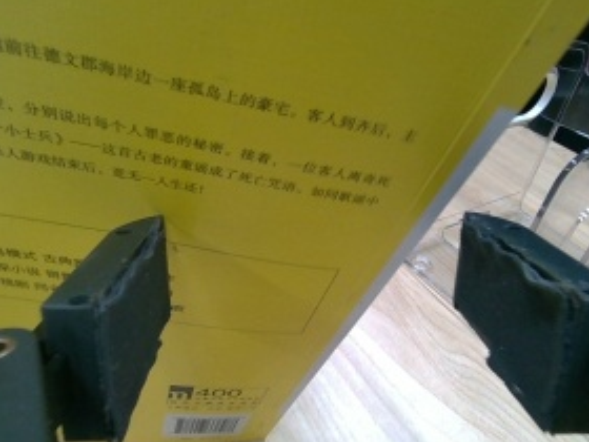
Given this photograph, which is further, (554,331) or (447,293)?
(447,293)

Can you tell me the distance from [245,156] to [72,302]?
5.1 cm

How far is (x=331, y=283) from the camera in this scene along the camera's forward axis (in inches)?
5.38

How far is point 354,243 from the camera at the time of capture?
0.409 feet

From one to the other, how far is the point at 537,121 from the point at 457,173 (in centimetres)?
30.5

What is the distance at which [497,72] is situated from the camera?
0.092 m

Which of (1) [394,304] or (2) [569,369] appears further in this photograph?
(1) [394,304]

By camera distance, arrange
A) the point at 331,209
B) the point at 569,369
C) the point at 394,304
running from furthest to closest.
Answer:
1. the point at 394,304
2. the point at 331,209
3. the point at 569,369

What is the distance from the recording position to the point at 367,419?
0.238m

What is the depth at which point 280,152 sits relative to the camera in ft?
0.335

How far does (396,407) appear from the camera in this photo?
24.6 centimetres

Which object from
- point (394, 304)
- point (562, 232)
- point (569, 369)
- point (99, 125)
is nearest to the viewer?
point (569, 369)

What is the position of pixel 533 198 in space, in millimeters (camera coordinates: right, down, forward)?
(219, -21, 428)

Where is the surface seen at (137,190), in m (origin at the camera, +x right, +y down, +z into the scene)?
(-0.037, -0.007, 0.106)

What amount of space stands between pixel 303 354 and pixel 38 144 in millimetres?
112

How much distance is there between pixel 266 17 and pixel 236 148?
0.029 m

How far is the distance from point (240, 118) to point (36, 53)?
4.0cm

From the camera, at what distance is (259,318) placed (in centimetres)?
14.7

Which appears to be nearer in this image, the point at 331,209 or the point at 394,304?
the point at 331,209

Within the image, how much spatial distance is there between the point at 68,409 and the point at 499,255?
75 mm

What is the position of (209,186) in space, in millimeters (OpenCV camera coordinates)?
(-20, -8, 107)

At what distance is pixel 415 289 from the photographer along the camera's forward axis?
0.318m

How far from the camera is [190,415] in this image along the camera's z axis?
0.636ft
